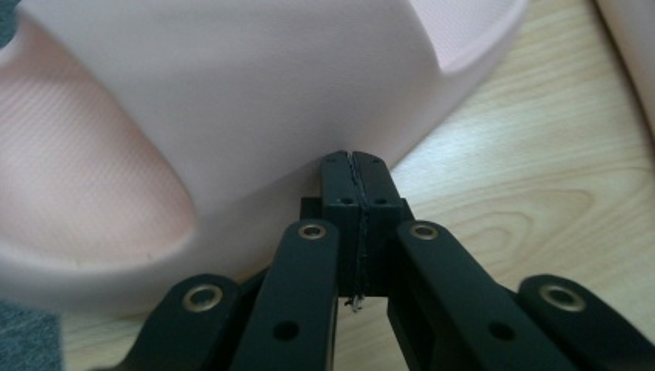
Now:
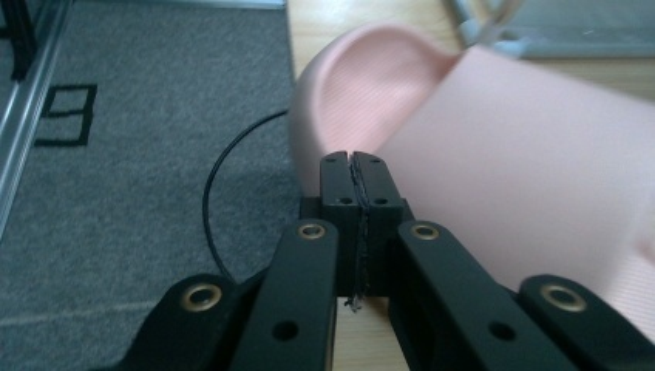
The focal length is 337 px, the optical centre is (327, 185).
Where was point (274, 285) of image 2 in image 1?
on the gripper
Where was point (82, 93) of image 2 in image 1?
out of view
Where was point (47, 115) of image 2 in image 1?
out of view
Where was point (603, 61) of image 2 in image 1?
out of view
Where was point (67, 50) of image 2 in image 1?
out of view
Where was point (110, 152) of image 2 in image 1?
hidden
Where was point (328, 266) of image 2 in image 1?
on the gripper
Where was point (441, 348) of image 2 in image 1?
on the gripper
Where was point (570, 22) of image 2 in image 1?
out of view
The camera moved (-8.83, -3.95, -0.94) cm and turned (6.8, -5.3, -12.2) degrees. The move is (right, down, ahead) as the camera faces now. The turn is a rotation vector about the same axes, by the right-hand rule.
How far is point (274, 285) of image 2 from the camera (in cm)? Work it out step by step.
Match in image 1: it moves with the camera, so can't triangulate
Estimated depth ≈ 5.9 cm
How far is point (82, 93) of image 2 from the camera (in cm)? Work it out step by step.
Match in image 1: out of view, so can't triangulate
Estimated depth ≈ 93.9 cm
